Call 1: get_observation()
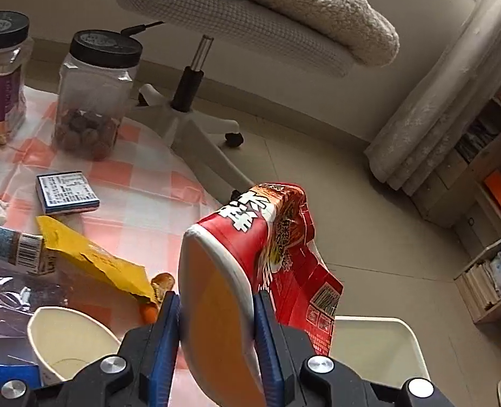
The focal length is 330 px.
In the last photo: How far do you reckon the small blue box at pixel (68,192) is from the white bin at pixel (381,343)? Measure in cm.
49.4
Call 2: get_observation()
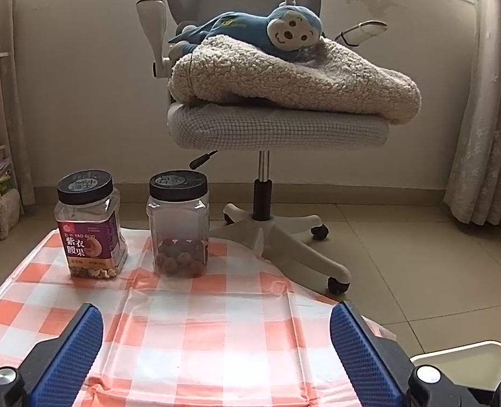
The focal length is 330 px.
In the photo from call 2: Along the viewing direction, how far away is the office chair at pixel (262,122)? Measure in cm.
57.9
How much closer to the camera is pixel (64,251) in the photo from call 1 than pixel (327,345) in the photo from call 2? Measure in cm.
18.4
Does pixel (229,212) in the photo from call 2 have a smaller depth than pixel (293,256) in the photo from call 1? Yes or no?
No
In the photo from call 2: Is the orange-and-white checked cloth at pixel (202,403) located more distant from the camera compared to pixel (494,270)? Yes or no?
No
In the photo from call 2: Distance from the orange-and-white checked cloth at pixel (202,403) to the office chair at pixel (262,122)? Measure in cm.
45.3
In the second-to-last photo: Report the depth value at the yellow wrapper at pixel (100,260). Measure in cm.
25.6
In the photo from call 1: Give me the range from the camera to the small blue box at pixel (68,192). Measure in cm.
30.4
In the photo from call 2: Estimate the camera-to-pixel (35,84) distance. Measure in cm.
115.4
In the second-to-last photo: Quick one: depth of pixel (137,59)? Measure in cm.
36.7
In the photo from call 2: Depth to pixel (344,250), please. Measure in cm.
112.9
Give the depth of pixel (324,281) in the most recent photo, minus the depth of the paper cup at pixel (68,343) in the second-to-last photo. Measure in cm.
77.7
